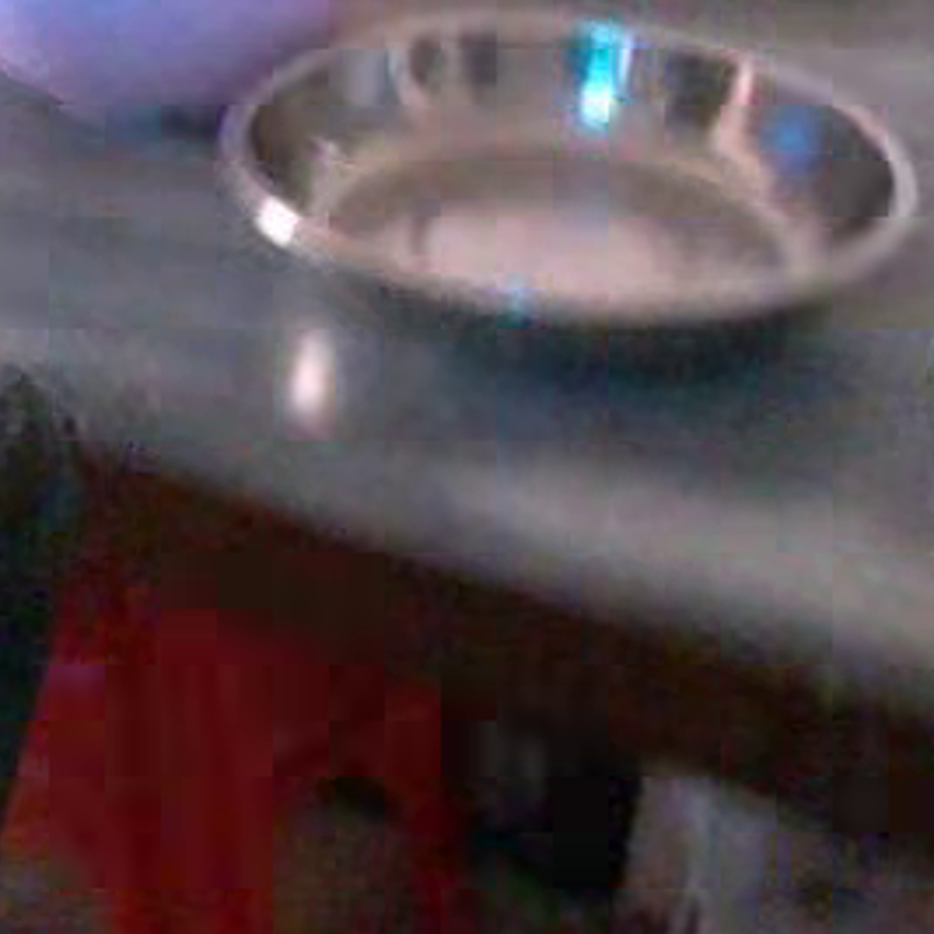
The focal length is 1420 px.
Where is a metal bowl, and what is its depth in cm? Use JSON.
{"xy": [589, 176], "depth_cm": 35.7}
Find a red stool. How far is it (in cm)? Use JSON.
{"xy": [187, 732], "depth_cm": 58.9}
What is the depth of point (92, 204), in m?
0.362
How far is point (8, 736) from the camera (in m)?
0.086
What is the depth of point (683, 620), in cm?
25.2
